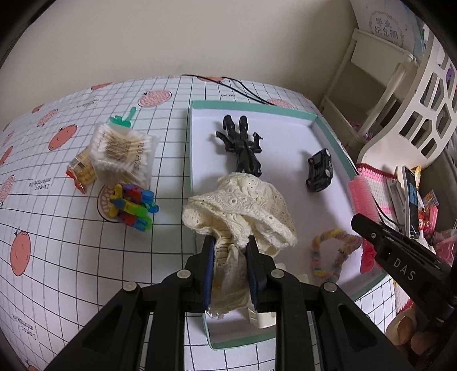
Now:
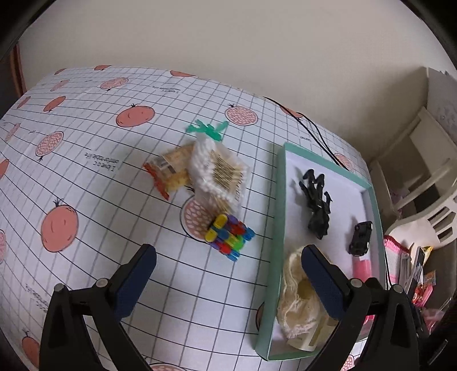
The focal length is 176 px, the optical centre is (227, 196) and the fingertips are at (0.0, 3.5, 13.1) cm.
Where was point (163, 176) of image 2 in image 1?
[75, 173]
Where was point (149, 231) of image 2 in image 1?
[75, 227]
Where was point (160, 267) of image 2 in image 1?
[87, 258]
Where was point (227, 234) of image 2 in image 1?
[124, 202]
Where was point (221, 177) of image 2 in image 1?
[116, 152]
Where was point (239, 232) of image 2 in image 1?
[136, 196]
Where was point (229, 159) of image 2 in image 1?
[127, 135]
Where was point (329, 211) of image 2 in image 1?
[259, 149]
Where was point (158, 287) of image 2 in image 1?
[89, 278]
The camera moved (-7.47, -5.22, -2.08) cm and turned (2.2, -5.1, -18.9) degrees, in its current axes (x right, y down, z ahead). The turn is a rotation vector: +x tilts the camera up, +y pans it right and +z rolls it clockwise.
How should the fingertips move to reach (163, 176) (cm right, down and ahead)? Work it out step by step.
In image 1: (75, 173)
Lens distortion: too large to triangulate
Depth by eye ~ 18.1 cm
Right of the camera ~ -7.0 cm
Down from the camera ~ -2.2 cm
From the fingertips = (right, down, depth) - fingertips = (-7.0, -2.2, 18.1) - (0.0, 3.5, 13.1) = (-7.0, -5.7, 5.0) cm
Between the fingers? no
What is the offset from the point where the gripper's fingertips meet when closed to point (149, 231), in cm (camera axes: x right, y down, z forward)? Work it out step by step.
In image 1: (75, 227)
Lens distortion: too large to triangulate
Depth by eye ~ 17.3 cm
Right of the camera ~ -8.4 cm
Down from the camera ~ 3.8 cm
From the fingertips = (right, down, depth) - fingertips = (-8.4, 3.8, 17.3) - (0.0, 3.5, 13.1) = (-8.4, 0.3, 4.2) cm
Between the fingers? no
